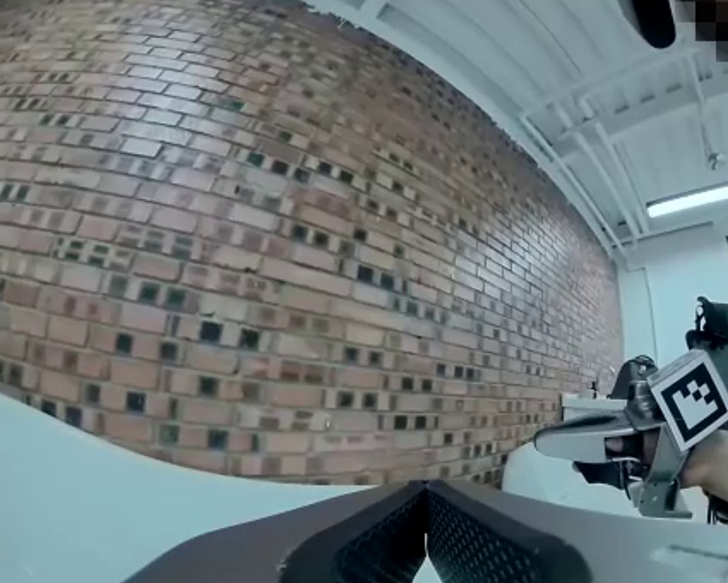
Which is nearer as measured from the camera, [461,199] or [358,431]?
[358,431]

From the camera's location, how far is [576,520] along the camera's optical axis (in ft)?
0.133

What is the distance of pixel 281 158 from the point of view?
28.82 inches

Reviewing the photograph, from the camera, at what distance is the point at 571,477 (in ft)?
1.920

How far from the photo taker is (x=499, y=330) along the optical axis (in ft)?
3.177

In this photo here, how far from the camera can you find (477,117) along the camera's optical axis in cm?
130.1

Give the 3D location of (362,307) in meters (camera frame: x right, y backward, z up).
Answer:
(-0.006, -0.730, -0.045)

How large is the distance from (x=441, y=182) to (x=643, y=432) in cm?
105.0

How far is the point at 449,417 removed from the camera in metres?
0.764

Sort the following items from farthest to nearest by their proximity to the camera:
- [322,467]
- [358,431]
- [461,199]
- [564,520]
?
[461,199], [358,431], [322,467], [564,520]

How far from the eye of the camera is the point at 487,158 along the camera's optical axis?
48.49 inches

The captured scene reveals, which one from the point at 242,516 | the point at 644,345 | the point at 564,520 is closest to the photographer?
the point at 564,520

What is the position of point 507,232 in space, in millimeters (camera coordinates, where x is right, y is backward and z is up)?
(694, -1160, 317)

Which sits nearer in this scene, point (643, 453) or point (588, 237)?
point (643, 453)

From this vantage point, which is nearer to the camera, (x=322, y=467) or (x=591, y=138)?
(x=322, y=467)

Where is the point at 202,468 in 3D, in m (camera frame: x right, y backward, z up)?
(-0.383, -0.464, -0.374)

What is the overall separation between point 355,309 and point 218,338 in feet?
1.151

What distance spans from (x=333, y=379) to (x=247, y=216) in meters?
0.469

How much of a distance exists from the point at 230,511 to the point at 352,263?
2.238 feet

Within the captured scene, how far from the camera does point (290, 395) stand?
59.1 centimetres

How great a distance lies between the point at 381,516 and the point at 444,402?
0.807 m

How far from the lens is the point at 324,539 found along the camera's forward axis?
0.052 meters

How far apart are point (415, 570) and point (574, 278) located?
2048mm
